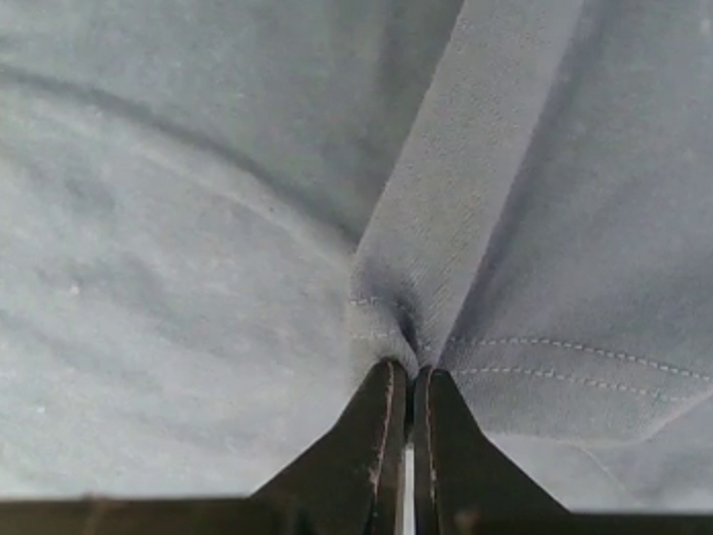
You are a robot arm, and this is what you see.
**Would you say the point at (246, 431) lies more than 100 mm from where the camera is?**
yes

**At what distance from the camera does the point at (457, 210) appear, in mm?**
approximately 153 mm

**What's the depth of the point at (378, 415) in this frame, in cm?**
approximately 11 cm

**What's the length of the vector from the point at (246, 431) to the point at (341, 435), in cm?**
approximately 11 cm

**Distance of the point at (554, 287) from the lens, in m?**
approximately 0.16 m

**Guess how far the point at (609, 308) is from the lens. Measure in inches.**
approximately 7 in

